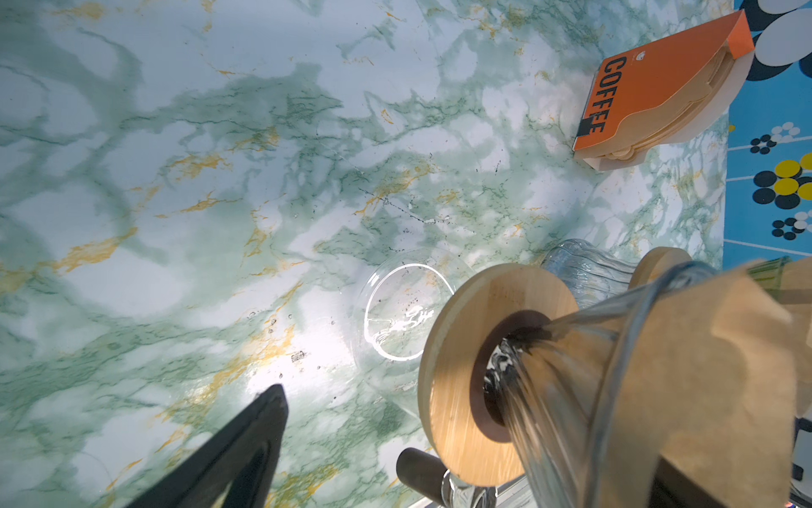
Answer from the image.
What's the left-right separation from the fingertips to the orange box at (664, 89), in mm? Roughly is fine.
227 to the right
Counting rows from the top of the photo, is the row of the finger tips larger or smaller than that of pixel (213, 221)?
larger
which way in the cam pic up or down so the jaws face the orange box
up
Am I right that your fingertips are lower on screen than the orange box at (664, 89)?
yes
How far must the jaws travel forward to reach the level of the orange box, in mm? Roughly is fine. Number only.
229
